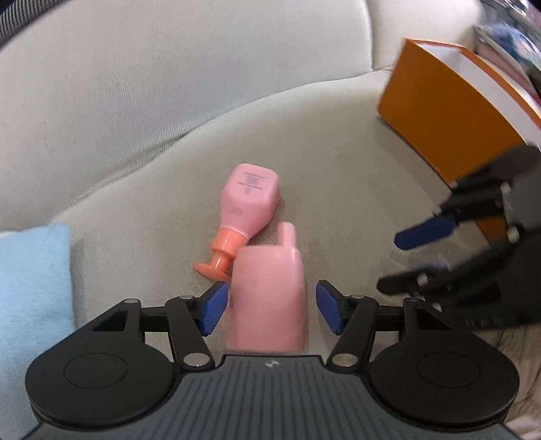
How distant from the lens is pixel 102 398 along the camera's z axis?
0.04m

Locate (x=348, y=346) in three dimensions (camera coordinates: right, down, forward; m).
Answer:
(0.022, 0.036, 0.064)

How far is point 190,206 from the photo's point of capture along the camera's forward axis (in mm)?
246

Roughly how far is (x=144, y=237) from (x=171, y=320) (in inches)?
7.13

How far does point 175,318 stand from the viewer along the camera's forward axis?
80 millimetres

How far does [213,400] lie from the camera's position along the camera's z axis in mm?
44

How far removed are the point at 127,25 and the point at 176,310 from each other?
0.37 meters

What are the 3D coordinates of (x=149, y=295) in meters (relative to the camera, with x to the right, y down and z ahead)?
(-0.111, 0.068, 0.204)

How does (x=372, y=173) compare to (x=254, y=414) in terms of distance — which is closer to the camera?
(x=254, y=414)

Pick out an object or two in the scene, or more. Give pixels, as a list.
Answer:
- pink cup (267,298)

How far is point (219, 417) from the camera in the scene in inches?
1.54

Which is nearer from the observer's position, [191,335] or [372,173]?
[191,335]

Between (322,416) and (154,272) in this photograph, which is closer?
(322,416)

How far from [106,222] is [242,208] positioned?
0.17 m

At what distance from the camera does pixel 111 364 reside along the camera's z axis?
47 mm

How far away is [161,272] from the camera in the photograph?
216mm

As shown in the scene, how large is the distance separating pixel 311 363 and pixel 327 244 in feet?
0.55

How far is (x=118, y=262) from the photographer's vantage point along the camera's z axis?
22.2cm
